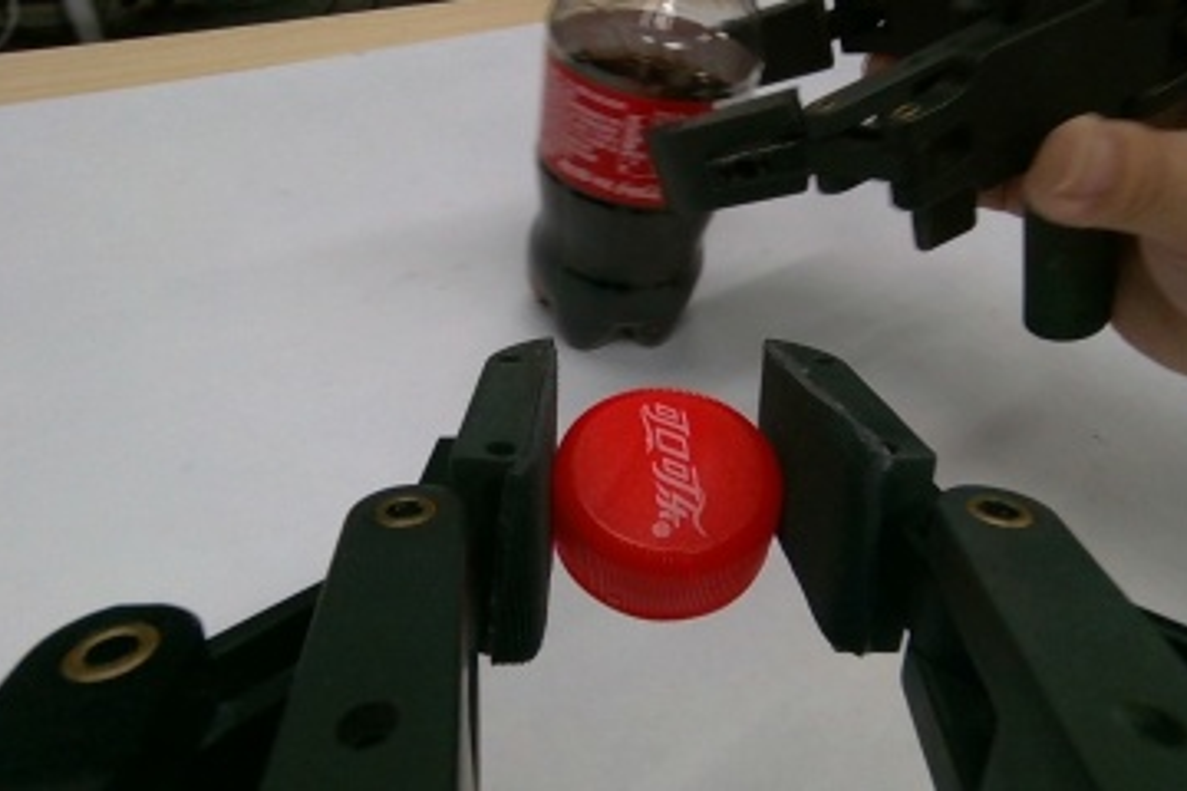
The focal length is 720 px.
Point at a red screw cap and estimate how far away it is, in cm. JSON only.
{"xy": [664, 502], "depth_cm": 8.7}
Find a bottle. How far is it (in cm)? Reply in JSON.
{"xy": [621, 182], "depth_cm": 20.5}
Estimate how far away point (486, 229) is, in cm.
29.5
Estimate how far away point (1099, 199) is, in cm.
14.9
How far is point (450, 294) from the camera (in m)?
0.267
